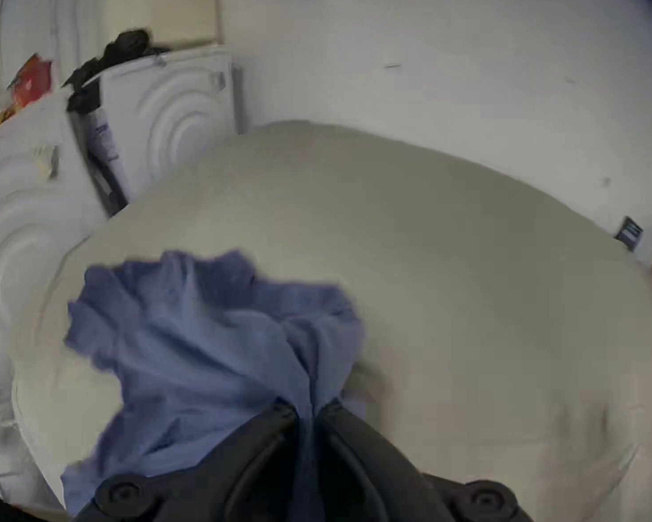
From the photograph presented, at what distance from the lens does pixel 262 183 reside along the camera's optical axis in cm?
55.1

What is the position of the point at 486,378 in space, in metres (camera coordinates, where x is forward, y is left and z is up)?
(0.229, -0.185, -0.126)

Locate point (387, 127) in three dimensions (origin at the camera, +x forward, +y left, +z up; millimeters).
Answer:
(866, -235, 510)

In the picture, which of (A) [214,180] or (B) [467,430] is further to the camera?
(A) [214,180]

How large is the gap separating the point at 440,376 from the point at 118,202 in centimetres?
84.7

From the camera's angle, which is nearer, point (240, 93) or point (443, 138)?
point (443, 138)

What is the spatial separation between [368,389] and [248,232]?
30.3 centimetres

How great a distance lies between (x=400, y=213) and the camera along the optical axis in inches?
18.47

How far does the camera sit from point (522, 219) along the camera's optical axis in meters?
0.523

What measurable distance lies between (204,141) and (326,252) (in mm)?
726

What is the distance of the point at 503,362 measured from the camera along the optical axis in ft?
0.792

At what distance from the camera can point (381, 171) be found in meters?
0.632

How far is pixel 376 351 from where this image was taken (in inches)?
10.10

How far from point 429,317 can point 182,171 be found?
2.672 ft

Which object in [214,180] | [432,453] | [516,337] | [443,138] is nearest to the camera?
[432,453]

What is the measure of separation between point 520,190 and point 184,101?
114.5 cm

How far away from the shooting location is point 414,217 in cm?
46.0

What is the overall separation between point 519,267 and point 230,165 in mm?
730

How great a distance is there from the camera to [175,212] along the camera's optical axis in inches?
18.16

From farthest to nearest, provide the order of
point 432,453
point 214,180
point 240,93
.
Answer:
point 240,93 → point 214,180 → point 432,453

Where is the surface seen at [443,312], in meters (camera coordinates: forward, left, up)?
(0.297, -0.151, -0.063)

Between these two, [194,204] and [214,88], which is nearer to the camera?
[194,204]

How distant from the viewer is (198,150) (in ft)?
2.500
